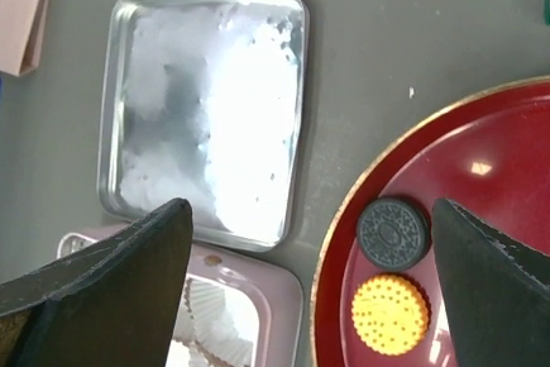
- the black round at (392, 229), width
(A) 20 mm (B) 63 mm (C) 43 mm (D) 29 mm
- C
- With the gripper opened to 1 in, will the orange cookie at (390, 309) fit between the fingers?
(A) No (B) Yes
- A
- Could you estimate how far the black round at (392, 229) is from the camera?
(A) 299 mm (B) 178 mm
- A
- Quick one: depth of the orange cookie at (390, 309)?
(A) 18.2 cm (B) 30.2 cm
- B
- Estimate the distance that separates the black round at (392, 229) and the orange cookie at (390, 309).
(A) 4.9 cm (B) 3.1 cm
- A
